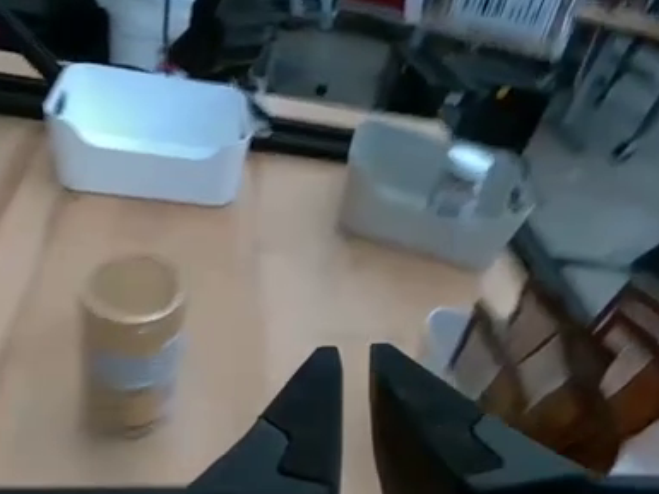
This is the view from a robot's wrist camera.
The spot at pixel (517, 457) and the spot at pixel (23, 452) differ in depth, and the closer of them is the spot at pixel (517, 457).
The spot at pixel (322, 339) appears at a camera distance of 18.4 inches.
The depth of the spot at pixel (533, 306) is 15.5 inches.
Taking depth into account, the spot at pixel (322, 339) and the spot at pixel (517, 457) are 16.1 inches apart.
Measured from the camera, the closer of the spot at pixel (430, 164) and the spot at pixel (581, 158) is the spot at pixel (430, 164).
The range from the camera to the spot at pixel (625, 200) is 123.9 inches.
